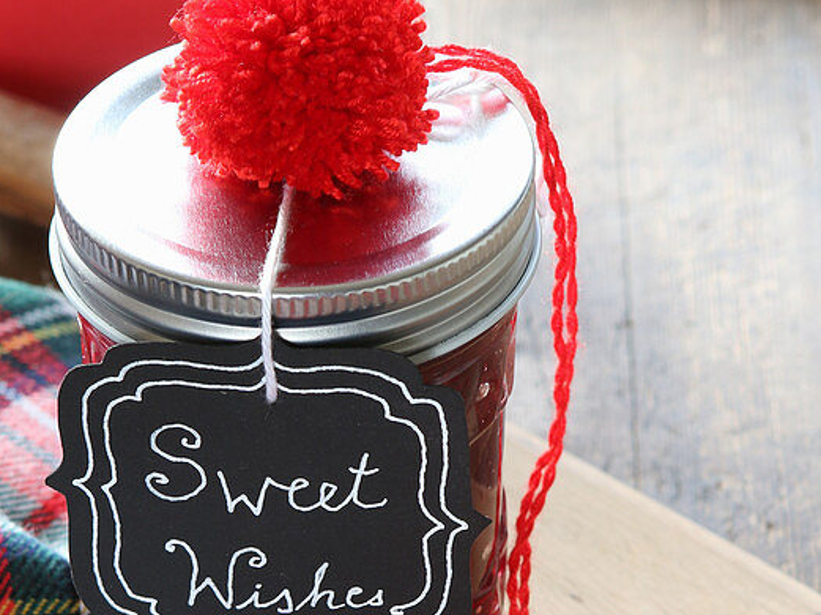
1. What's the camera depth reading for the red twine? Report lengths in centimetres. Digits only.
46.4
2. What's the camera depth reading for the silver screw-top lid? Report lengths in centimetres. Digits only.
39.1
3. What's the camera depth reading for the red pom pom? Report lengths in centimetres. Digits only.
38.7
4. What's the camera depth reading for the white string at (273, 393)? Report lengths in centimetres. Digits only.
39.6
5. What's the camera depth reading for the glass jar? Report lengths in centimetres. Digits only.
38.7
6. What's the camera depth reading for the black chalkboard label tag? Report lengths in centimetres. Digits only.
40.9
